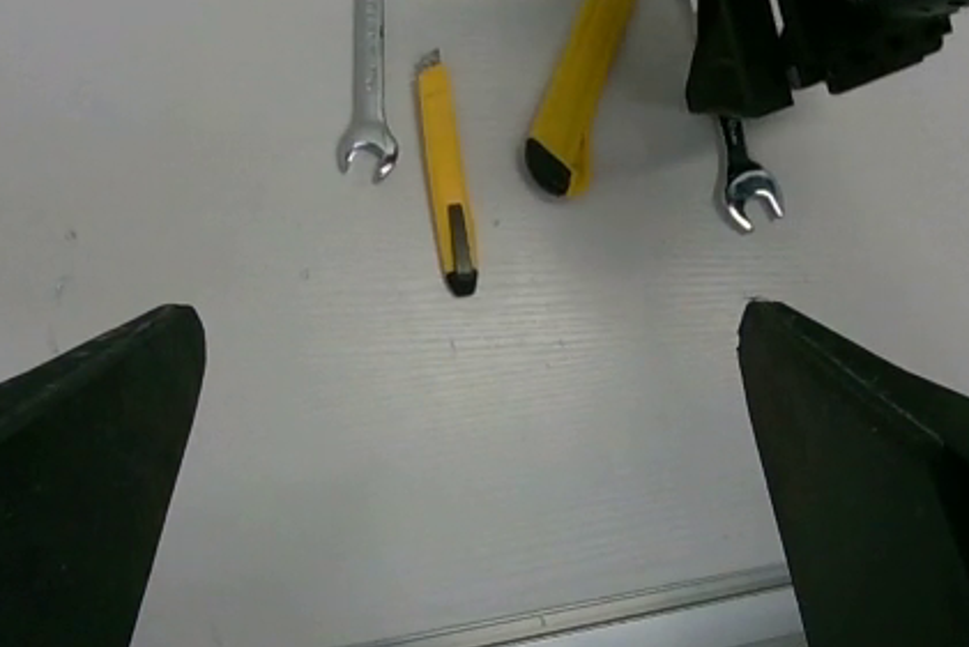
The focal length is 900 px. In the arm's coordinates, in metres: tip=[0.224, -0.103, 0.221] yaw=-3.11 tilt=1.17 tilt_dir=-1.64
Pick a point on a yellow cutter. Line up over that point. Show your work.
Yellow cutter: at (555, 153)
Where the gripper would land: (352, 411)
Gap right in the image ≈ 0.082 m
Gap up in the image ≈ 0.110 m
Image right, in the arm's axes = (cos(yaw), sin(yaw)) = (cos(-3.11), sin(-3.11)) = (-1.000, -0.032)
Image up, in the arm's axes = (-sin(yaw), cos(yaw)) = (0.032, -1.000)
Move = gap right × image right + gap up × image up = 0.082 × (-1.000, -0.032) + 0.110 × (0.032, -1.000) = (-0.078, -0.113) m
Goal = tip + move = (0.224, -0.103) + (-0.078, -0.113) = (0.146, -0.216) m
Length of the move = √((-0.078)² + (-0.113)²) = 0.137 m
Already lined up (within 0.02 m)? 0.137 ≥ 0.02, so no
